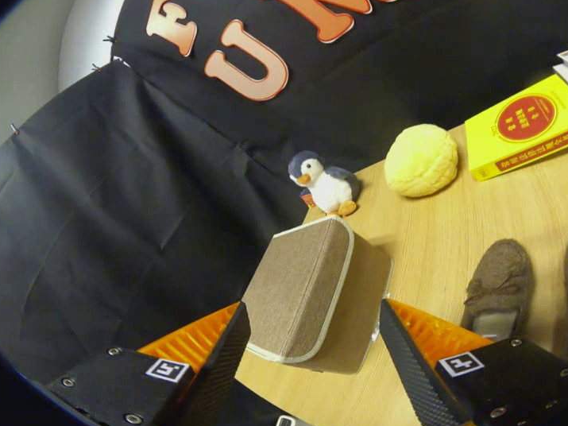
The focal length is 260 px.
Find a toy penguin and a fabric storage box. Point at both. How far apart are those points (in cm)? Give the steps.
Toy penguin: at (326, 184), depth ≈ 65.8 cm
Fabric storage box: at (306, 292), depth ≈ 30.9 cm
Offset across the image ≈ 18.0 cm
Depth offset = 65.8 − 30.9 = 34.9 cm
Total distance = √(offset across the image² + depth offset²) = √(18.0² + 34.9²) = 39.3 cm
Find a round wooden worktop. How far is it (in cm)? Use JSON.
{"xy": [496, 220], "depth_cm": 34.4}
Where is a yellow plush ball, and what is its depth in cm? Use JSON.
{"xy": [421, 160], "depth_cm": 44.6}
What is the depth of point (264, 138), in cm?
102.2
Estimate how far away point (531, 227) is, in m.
0.283
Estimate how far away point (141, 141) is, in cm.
90.7
